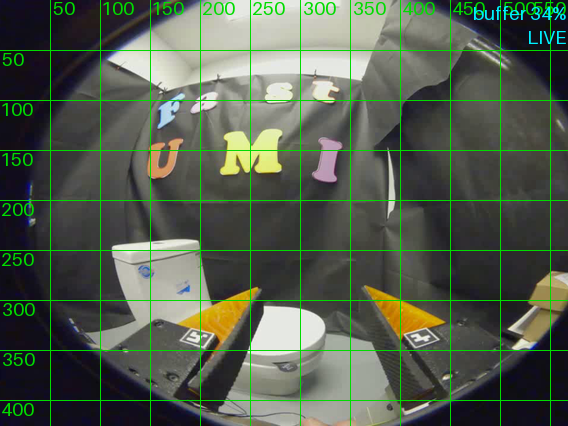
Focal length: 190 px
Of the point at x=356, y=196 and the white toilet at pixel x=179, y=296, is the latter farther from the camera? no
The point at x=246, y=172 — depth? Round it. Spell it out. one hundred eleven centimetres
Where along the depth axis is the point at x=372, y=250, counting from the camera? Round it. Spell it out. ninety-seven centimetres
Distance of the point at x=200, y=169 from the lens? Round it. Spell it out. one hundred eleven centimetres
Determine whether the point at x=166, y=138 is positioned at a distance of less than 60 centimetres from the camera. no
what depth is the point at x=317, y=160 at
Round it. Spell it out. one hundred seven centimetres
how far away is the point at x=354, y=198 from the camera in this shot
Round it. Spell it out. one hundred five centimetres
